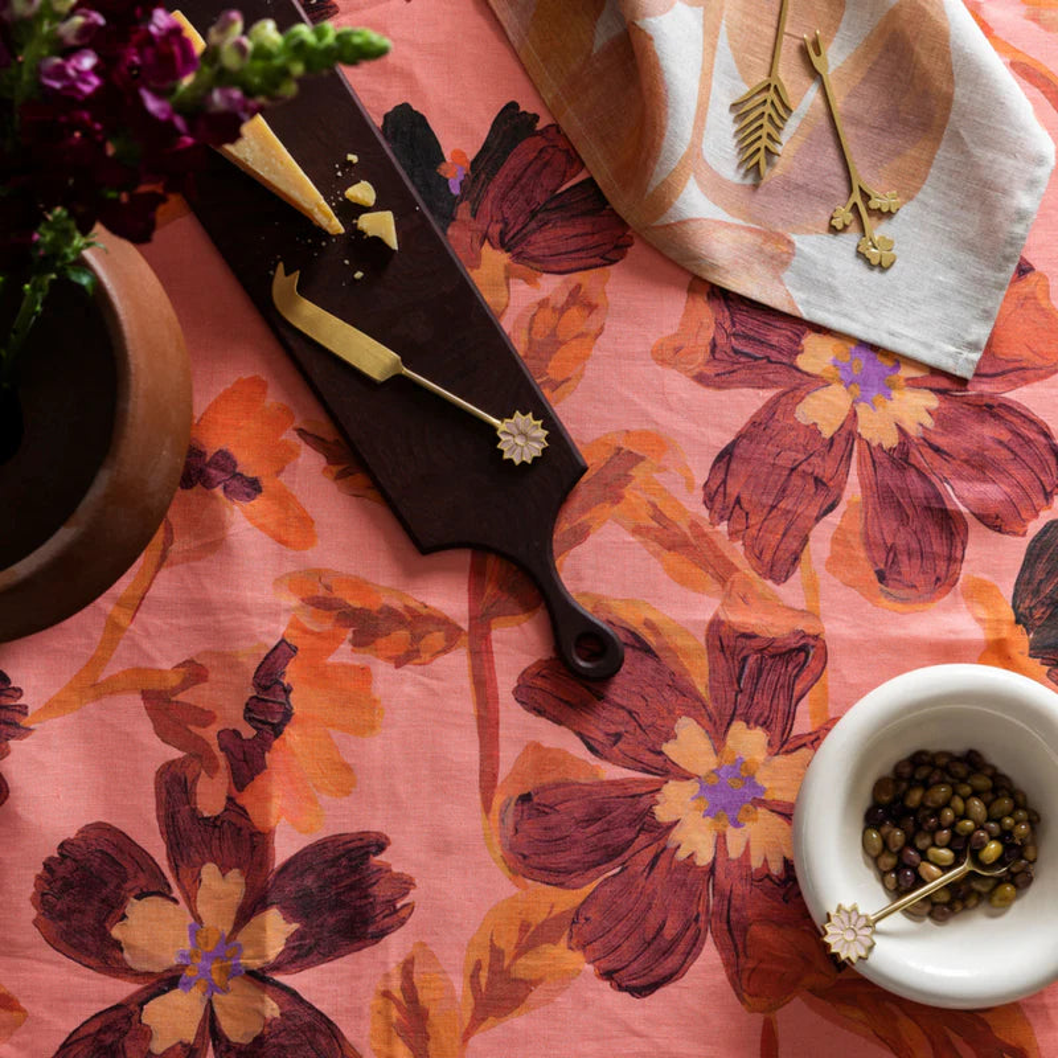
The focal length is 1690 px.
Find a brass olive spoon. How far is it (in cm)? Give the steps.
Pixel: (861, 926)
Opposite edges: (827, 943), (1008, 864)
Size in pixels = sqrt((1008 - 827)**2 + (943 - 864)**2) = 197 px
True size ~ 11.1 cm
Depth = focal length * true size / size in pixels = 1690 * 11.1 / 197 = 95.2 cm
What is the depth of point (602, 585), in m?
1.044
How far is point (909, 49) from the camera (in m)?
1.058
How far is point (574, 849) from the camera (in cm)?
102.3
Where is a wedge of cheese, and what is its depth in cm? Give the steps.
Pixel: (271, 162)
Opposite edges: (173, 13), (329, 233)
Size in pixels = sqrt((329 - 173)**2 + (233 - 13)**2) = 270 px
True size ~ 16.2 cm
Depth = focal length * true size / size in pixels = 1690 * 16.2 / 270 = 101.4 cm
